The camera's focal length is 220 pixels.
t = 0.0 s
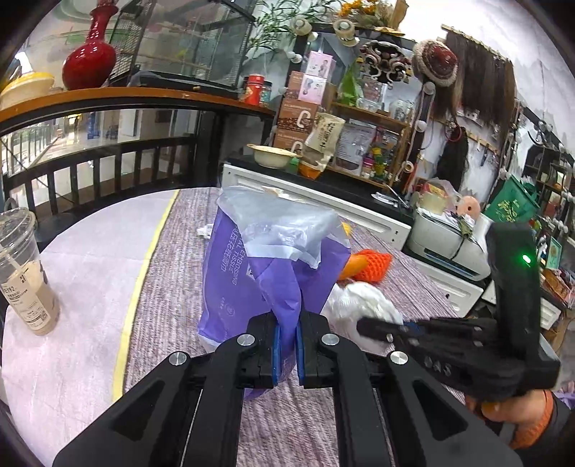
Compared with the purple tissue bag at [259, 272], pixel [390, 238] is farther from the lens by 63.4 cm.
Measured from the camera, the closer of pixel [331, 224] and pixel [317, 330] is pixel [317, 330].
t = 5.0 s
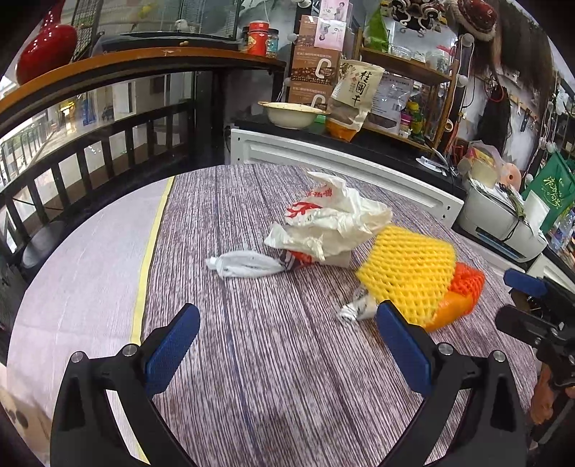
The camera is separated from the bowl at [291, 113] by 56.8 cm.
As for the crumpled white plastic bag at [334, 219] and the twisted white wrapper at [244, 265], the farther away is the twisted white wrapper.
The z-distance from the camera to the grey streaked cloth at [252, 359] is 16.3 cm.
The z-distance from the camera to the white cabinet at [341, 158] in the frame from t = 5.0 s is 58.6 cm.
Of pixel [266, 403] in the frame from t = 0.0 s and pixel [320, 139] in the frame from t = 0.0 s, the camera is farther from pixel [320, 139] in the frame from t = 0.0 s.
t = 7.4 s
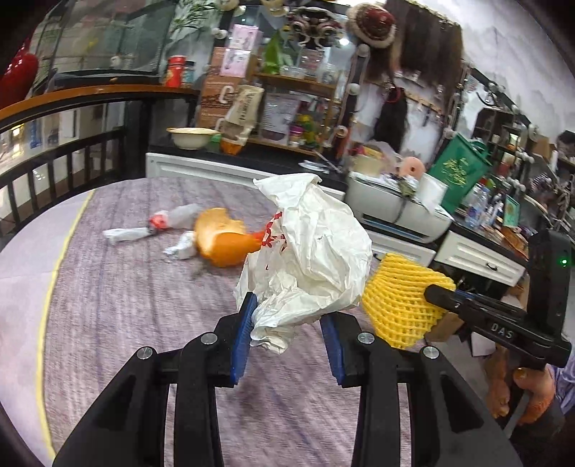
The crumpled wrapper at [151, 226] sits 30.3 cm from the camera.
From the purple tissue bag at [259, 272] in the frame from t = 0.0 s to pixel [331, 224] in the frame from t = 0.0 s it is 4.8 cm.
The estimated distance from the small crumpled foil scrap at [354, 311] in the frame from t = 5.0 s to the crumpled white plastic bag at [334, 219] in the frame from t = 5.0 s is 8.8 cm.
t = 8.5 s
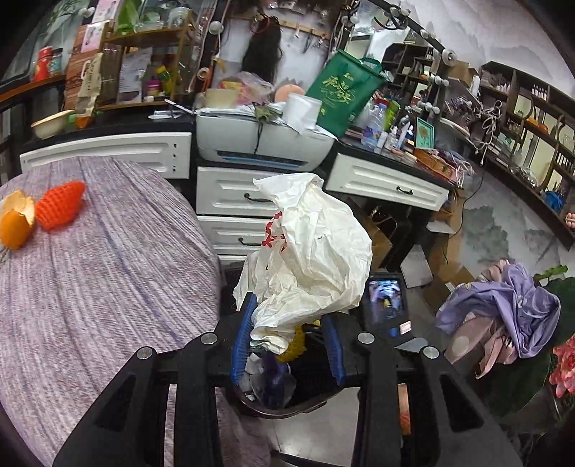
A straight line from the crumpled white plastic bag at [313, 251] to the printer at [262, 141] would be 54.9 cm long.
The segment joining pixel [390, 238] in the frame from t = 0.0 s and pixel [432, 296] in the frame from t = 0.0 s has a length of 39.8 cm.
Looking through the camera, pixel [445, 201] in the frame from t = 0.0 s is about 67.6 cm away.
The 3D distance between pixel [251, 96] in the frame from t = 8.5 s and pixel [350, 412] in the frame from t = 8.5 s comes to 124.8 cm.
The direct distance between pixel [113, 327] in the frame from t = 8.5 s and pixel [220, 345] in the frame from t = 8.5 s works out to 12.8 cm.
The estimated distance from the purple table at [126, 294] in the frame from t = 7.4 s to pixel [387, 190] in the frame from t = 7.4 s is 70.5 cm.
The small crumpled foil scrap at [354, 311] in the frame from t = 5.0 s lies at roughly 19.6 cm from the camera.
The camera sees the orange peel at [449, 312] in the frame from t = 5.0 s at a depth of 16.2 cm.
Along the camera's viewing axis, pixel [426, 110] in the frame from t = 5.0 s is 63.4 cm out.
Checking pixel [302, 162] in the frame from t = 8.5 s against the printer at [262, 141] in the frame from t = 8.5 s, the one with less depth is the printer at [262, 141] in the frame from t = 8.5 s.
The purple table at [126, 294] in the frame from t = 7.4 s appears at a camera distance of 20.8 cm.
